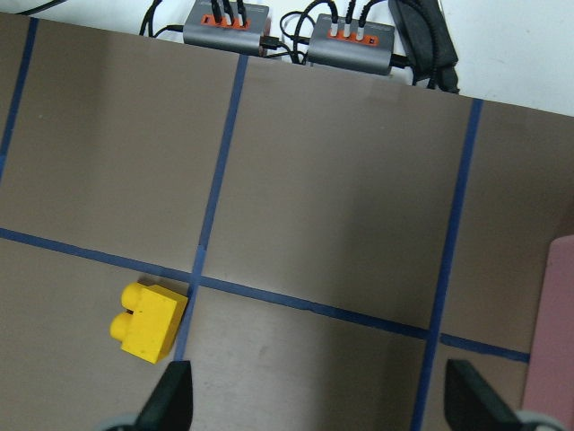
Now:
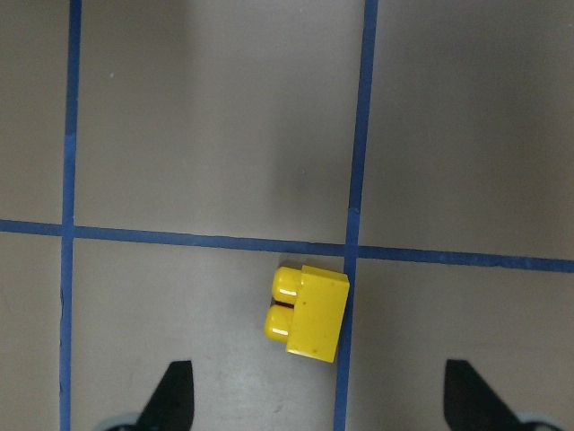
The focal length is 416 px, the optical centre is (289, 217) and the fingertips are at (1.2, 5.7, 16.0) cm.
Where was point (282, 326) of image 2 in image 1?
[122, 328]
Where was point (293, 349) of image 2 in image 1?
[126, 348]
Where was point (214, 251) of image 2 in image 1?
[89, 262]
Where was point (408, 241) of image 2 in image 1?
[241, 279]
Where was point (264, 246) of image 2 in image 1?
[128, 264]
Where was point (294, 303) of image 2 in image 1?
[134, 310]
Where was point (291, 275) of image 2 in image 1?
[136, 288]
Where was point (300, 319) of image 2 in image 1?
[136, 324]
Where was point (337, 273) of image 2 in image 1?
[178, 294]
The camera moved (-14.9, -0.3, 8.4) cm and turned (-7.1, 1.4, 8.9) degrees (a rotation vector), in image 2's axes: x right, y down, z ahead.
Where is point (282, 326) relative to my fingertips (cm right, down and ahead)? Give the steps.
Same point in image 1: (122, 328)
Lens distortion: small
With the camera's turn undone = (122, 328) rotated by (7.1, -1.4, -8.9) degrees = (130, 300)
Disparity in x = 130 − 282 = -152 px
Pixels from centre = 130 − 289 = -159 px
Depth = (focal length × move right − pixels from centre × move ahead) ÷ disparity = (416 × (-14.9) − (-159) × 8.4) ÷ (-152) = (-6198.4 − (-1335.6)) ÷ (-152) = -4862.8 ÷ (-152) = 32.0 cm
Right of the camera = (x − centre x) × depth ÷ focal length = (282 − 289) × 32.0 ÷ 416 = -0.5 cm
Down from the camera = (y − centre y) × depth ÷ focal length = (326 − 217) × 32.0 ÷ 416 = 8.4 cm
From the fingertips = (right, down, depth) − fingertips = (-0.5, 8.4, 32.0) − (1.2, 5.7, 16.0) = (-1.7, 2.7, 16.0) cm
Between the fingers? no
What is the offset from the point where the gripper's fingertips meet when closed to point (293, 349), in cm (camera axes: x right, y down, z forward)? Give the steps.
Same point in image 1: (126, 348)
Lens distortion: small
With the camera's turn undone = (126, 348) rotated by (7.1, -1.4, -8.9) degrees = (138, 318)
Disparity in x = 138 − 293 = -155 px
Pixels from centre = 138 − 289 = -151 px
Depth = (focal length × move right − pixels from centre × move ahead) ÷ disparity = (416 × (-14.9) − (-151) × 8.4) ÷ (-155) = (-6198.4 − (-1268.4)) ÷ (-155) = -4930 ÷ (-155) = 31.8 cm
Right of the camera = (x − centre x) × depth ÷ focal length = (293 − 289) × 31.8 ÷ 416 = 0.3 cm
Down from the camera = (y − centre y) × depth ÷ focal length = (349 − 217) × 31.8 ÷ 416 = 10.1 cm
From the fingertips = (right, down, depth) − fingertips = (0.3, 10.1, 31.8) − (1.2, 5.7, 16.0) = (-0.9, 4.4, 15.8) cm
Between the fingers? no
